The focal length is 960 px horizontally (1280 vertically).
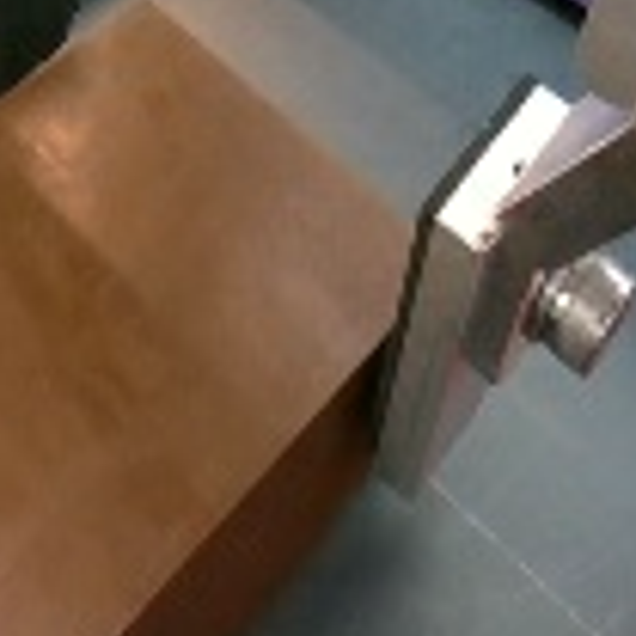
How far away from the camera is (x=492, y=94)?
203 mm

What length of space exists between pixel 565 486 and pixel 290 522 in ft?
0.163

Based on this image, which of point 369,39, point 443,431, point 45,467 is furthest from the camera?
point 369,39

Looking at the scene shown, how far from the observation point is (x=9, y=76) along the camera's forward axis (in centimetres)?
16.8

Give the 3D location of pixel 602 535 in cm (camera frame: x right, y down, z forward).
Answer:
(4.3, 2.5, 15.3)

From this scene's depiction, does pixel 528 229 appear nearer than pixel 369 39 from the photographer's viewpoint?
Yes

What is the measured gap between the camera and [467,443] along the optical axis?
0.158 meters

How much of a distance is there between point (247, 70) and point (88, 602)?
115mm

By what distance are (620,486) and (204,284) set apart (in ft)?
0.243

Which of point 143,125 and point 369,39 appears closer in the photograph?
point 143,125

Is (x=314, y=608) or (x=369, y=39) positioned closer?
(x=314, y=608)

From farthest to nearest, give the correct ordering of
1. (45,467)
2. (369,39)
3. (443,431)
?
(369,39), (443,431), (45,467)

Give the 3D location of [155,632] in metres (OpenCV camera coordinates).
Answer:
(-0.018, 0.027, 0.106)

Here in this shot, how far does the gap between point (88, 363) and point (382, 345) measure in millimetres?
38

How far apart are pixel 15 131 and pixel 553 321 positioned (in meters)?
0.075

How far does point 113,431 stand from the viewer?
11.1 centimetres

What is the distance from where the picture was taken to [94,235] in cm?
12.6

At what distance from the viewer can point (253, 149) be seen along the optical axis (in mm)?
140

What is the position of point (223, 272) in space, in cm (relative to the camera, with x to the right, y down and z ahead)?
(-1.3, -0.4, 12.7)

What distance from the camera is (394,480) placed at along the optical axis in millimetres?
136

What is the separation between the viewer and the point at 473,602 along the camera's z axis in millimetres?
143

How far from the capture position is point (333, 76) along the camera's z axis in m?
0.199
